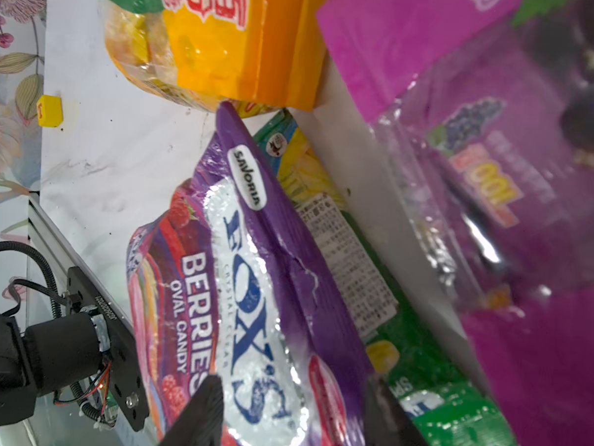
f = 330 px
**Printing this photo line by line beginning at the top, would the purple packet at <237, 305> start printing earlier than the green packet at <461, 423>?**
Yes.

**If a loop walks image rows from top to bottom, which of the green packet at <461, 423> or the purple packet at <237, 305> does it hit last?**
The green packet.

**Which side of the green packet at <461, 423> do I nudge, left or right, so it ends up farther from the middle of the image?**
Left.

